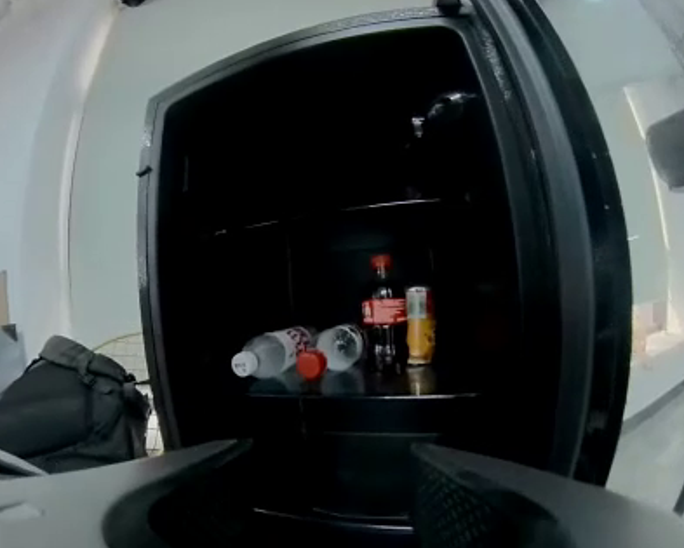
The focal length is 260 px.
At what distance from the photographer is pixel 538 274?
17.7cm

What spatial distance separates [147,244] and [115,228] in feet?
3.026

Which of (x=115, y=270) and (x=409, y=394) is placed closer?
(x=409, y=394)

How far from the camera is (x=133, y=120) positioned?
90.1 centimetres

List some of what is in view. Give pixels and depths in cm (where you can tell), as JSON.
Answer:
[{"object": "dark soda bottle", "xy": [383, 315], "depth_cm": 34.8}, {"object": "black fridge", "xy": [183, 315], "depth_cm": 26.4}, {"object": "orange can", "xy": [418, 322], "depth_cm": 38.6}, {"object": "glass fridge door", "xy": [570, 228]}]

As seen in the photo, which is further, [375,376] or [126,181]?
[126,181]

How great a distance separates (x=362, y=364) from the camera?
38.5 centimetres

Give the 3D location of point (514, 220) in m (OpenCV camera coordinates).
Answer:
(0.134, -0.046, 0.189)

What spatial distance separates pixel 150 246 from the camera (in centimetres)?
24.2

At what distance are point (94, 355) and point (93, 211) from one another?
2.387 ft

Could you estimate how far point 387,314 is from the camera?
0.348 metres

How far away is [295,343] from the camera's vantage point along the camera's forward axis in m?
0.402

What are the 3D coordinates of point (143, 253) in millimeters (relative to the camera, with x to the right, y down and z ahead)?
(-210, -29, 243)

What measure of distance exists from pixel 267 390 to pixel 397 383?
6.48 inches

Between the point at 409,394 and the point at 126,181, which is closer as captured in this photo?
the point at 409,394

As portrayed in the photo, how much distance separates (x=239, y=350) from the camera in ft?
1.158

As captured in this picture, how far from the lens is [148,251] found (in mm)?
242

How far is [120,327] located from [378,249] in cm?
98.5
